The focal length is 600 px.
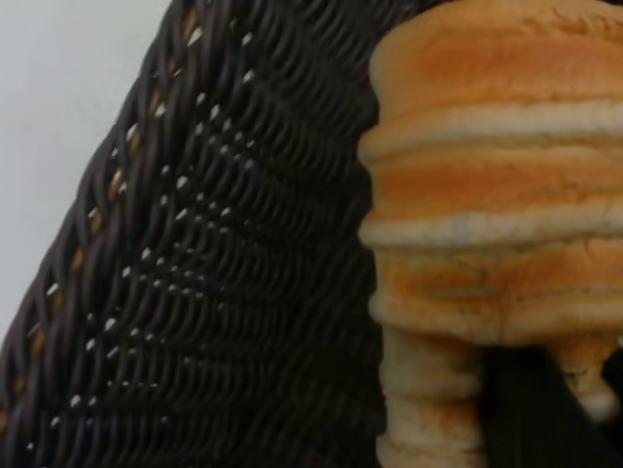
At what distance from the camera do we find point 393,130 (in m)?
0.124

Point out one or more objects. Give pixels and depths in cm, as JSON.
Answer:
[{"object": "bread", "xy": [499, 216], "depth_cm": 11.3}]

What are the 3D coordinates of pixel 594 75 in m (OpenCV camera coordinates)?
(0.053, -0.030, 0.114)

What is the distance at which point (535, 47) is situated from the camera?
115mm

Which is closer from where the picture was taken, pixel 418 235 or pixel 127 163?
pixel 418 235

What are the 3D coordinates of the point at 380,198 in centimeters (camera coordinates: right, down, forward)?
(1.5, -0.8, 13.0)

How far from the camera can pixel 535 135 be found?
0.112 m

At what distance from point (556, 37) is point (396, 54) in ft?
0.104

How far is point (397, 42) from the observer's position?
0.426 ft

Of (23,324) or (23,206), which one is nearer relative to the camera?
(23,324)

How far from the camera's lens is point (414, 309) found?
125 millimetres

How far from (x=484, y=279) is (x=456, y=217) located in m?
0.014

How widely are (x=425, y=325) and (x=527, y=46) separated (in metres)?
0.058

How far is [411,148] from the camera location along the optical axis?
4.75 inches

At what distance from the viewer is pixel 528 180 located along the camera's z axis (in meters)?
0.113

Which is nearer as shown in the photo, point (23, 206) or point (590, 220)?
point (590, 220)

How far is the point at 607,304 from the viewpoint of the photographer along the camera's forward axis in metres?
0.112

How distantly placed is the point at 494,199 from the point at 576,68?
2.9 centimetres
